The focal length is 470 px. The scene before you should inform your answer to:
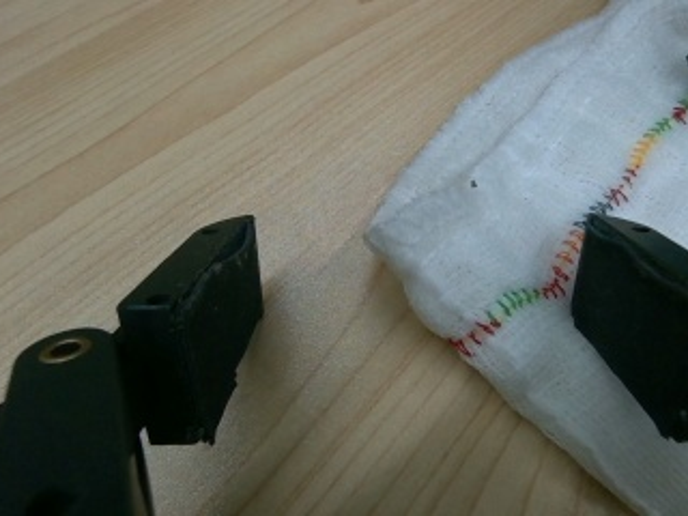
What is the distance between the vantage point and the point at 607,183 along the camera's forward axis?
0.095 m

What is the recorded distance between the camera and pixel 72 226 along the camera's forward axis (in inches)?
4.57

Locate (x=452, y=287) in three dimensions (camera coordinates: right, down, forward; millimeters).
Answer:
(20, 5, 83)

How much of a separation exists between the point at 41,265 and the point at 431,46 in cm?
11.9

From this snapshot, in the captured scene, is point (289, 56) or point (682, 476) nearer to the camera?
point (682, 476)

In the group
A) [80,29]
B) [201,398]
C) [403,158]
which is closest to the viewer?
[201,398]

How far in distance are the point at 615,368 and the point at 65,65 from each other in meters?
0.157

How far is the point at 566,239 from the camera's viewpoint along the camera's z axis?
0.090 m

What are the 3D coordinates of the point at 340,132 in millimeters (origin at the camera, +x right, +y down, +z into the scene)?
(-1, -34, 126)

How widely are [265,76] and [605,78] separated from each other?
0.297 feet

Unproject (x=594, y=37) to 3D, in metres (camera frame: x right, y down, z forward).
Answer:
(0.071, -0.063, 0.126)

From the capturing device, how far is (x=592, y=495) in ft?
0.288

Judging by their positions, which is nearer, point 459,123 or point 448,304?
point 448,304

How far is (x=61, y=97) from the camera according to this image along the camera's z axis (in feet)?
0.436

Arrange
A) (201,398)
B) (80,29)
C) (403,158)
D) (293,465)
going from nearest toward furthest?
(201,398) < (293,465) < (403,158) < (80,29)

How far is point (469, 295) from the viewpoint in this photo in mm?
83

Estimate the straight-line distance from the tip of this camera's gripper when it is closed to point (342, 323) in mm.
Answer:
25

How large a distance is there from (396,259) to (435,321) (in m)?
0.014

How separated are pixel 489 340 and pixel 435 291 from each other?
1.3 cm

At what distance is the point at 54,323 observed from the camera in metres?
0.106

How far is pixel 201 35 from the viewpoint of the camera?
14.2 cm

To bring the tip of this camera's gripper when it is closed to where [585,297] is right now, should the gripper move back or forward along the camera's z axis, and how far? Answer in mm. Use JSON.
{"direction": "back", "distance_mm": 28}

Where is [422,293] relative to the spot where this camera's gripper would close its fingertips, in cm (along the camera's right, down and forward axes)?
(-0.6, 0.4, -2.6)

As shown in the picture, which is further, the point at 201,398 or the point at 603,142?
the point at 603,142

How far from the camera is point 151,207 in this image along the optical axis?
0.118 metres

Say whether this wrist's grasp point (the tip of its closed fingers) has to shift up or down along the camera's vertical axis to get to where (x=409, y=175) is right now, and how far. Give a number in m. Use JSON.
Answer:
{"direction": "up", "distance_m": 0.021}

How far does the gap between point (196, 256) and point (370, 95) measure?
0.077 metres
